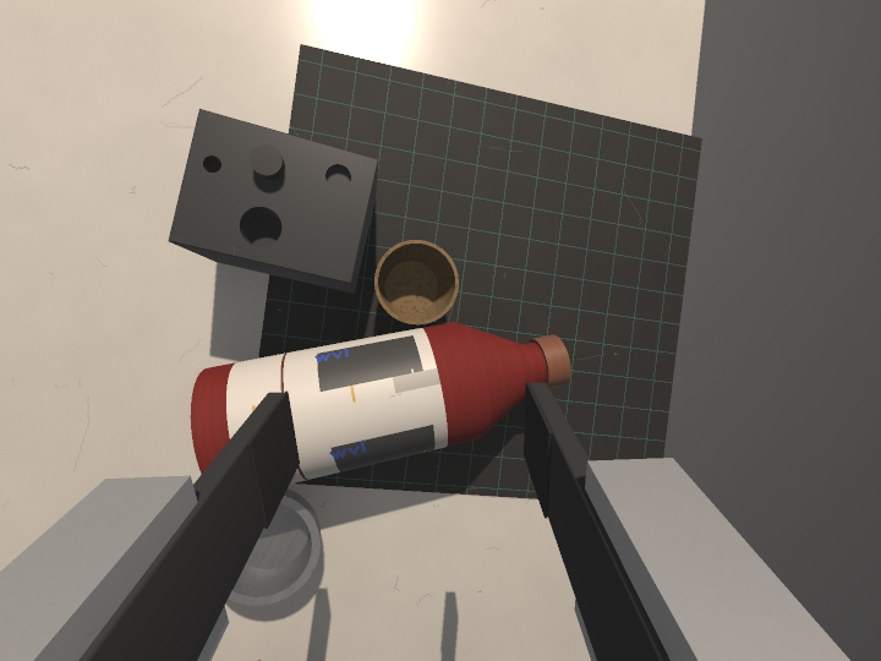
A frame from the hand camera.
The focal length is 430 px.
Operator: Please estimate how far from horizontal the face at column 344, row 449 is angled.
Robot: roughly 29 degrees
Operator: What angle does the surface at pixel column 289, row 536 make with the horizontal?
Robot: roughly 0 degrees
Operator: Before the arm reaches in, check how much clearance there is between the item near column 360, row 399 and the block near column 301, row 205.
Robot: roughly 27 millimetres
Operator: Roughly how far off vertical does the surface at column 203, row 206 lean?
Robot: roughly 90 degrees
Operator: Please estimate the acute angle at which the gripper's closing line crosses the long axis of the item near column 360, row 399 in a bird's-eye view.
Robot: roughly 8 degrees
